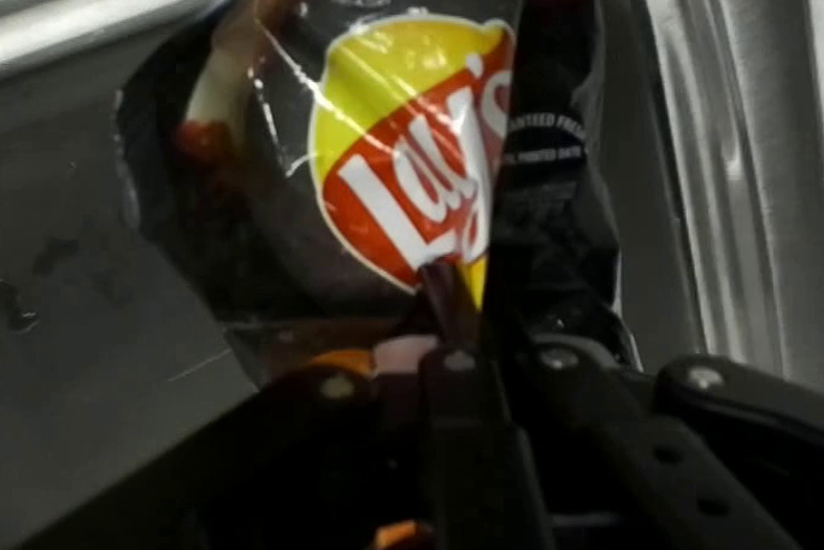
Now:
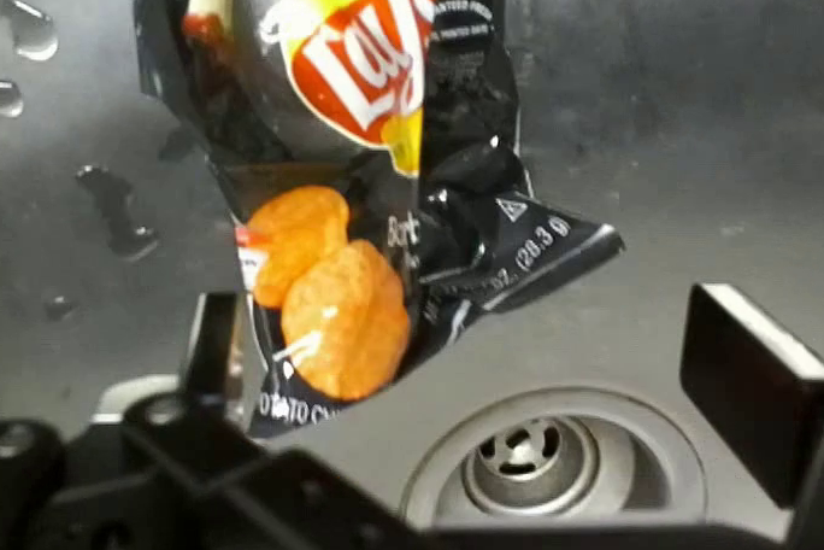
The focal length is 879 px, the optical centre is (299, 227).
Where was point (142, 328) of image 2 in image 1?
[34, 371]
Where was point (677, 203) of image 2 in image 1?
hidden
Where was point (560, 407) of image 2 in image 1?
hidden
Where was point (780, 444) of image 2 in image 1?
on the gripper
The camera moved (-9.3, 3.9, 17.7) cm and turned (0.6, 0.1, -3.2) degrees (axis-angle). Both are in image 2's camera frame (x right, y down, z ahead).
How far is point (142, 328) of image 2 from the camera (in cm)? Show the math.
In image 1: (34, 371)
Lens distortion: small
Corrected for the turn = (34, 371) rotated by (-0.6, -0.1, 3.2) degrees = (24, 365)
Parallax in x = 24 - 142 = -118 px
Pixels from centre = 24 - 299 = -275 px
Depth = (focal length * move right - pixels from centre * move ahead) / parallax = (879 * (-9.3) - (-275) * 17.7) / (-118) = (-8174.7 - (-4867.5)) / (-118) = -3307.2 / (-118) = 28.0 cm
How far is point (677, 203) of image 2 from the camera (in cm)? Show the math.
In image 1: hidden, so can't triangulate
Depth by eye: about 28.0 cm
